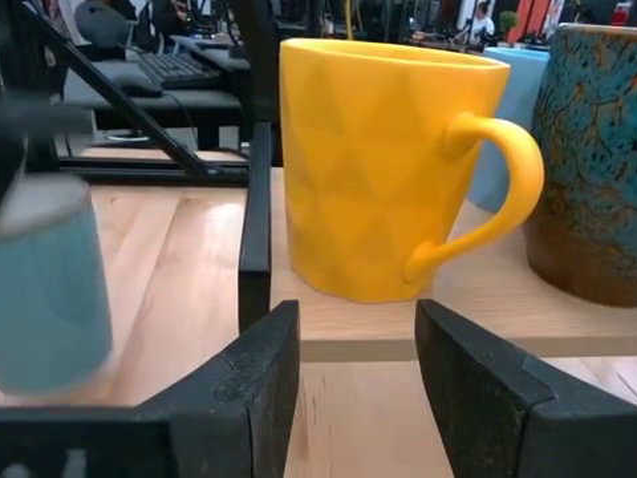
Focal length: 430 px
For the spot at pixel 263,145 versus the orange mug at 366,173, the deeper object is the spot at pixel 263,145.
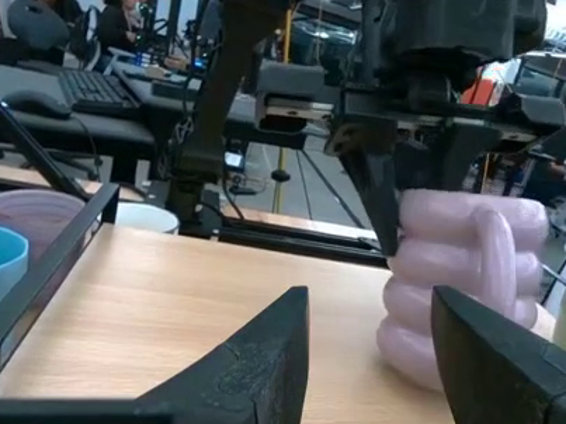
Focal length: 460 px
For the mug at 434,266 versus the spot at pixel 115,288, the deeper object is the spot at pixel 115,288.
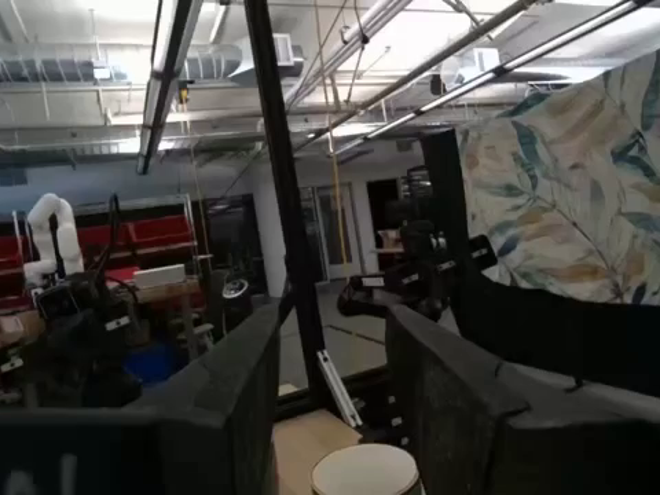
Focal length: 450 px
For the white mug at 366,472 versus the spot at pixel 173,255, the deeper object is the spot at pixel 173,255.
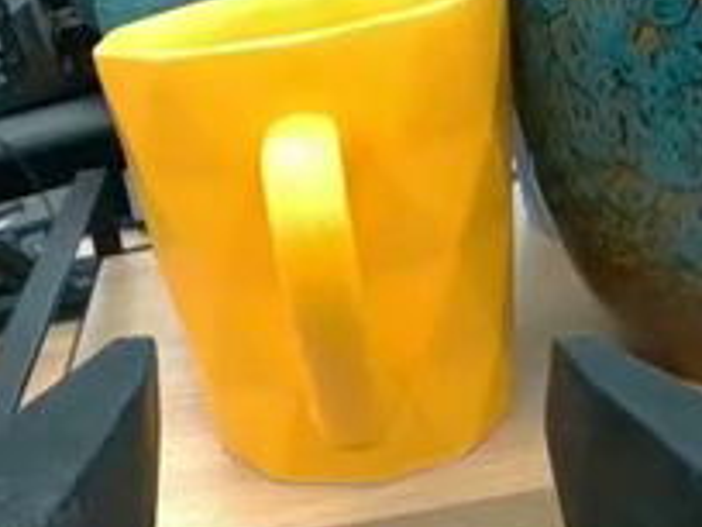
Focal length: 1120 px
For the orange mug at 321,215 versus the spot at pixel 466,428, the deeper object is the spot at pixel 466,428.
